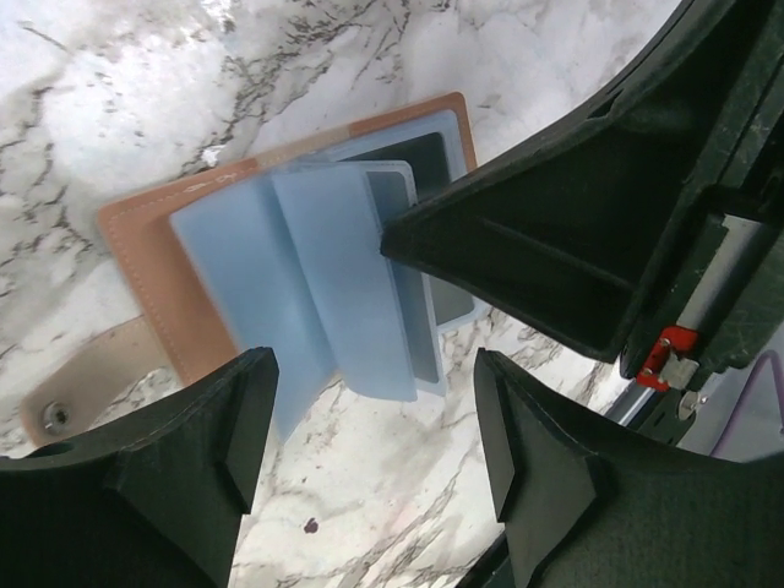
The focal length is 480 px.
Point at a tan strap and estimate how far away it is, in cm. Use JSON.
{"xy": [61, 409], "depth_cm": 17.2}
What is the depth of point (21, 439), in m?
0.168
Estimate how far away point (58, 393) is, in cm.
17.0
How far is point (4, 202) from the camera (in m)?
0.149
